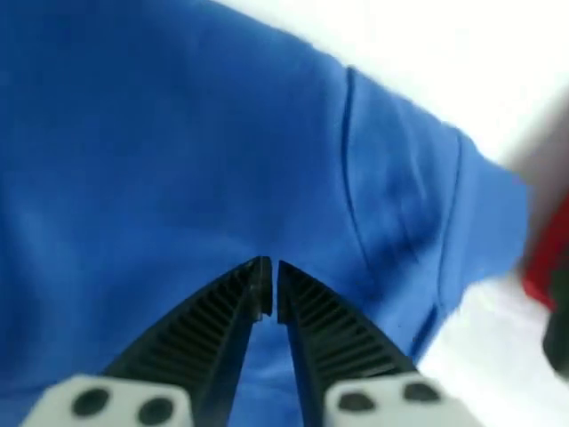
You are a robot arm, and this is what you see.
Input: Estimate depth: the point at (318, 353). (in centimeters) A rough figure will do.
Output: Approximately 9 centimeters.
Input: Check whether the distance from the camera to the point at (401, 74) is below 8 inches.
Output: yes
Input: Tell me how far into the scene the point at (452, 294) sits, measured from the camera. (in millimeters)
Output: 154 millimeters.
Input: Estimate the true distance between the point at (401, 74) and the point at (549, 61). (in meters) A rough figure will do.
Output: About 0.06 meters, straight-line.
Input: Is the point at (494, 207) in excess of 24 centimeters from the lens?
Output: no
